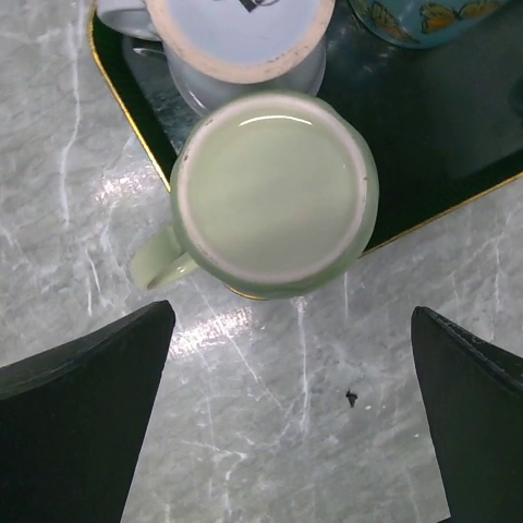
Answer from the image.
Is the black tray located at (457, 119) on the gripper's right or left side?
right

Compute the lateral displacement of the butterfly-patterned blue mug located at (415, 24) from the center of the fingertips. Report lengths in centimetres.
5.7 centimetres right

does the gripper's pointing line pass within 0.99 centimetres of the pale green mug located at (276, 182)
nope

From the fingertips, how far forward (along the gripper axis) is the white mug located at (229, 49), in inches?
2.8 inches

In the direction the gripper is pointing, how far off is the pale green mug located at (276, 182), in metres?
0.042 metres

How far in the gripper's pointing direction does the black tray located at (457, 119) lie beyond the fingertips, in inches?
6.0 inches

